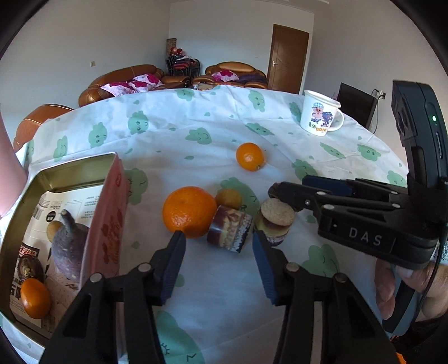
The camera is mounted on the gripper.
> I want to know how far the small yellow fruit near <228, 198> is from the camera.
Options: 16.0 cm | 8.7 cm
16.0 cm
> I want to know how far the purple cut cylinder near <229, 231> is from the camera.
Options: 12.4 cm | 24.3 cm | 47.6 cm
12.4 cm
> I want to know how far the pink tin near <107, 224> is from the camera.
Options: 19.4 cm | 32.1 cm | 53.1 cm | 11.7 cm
11.7 cm
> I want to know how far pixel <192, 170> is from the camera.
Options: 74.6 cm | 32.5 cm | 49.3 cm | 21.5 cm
21.5 cm
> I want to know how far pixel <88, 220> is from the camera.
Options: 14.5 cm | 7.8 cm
14.5 cm
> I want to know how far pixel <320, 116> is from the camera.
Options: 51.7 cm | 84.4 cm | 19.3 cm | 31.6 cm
31.6 cm
